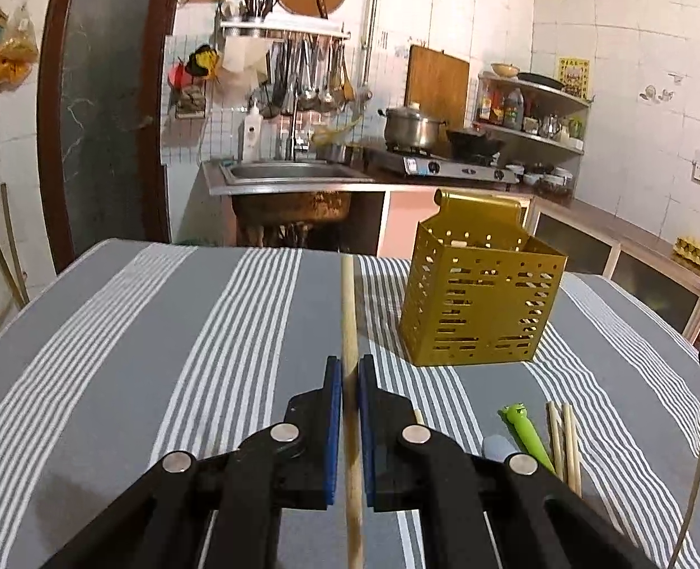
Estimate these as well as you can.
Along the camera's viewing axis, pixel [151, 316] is 35.0 centimeters out.
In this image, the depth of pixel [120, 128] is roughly 115.8 centimeters.
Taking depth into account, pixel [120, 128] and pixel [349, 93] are 107.0 centimeters apart.
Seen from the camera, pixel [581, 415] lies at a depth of 27.7 centimeters.
